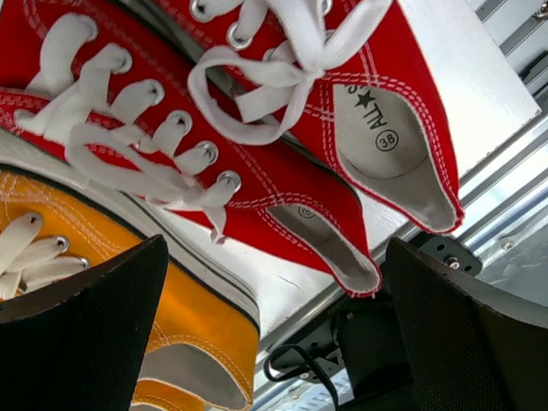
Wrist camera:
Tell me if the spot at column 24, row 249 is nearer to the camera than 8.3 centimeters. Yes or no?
No

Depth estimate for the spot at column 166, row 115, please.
Depth: 14.3 centimeters.

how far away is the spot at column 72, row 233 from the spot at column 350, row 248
Around 14.5 centimeters, point to point.

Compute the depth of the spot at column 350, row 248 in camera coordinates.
Maybe 18.8 centimeters.

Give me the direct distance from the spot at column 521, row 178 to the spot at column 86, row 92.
Straight line: 27.6 centimeters.

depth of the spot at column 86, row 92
Around 14.0 centimeters.

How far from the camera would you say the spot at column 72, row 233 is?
The depth is 19.5 centimeters.

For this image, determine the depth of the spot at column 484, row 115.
Maybe 22.9 centimeters.

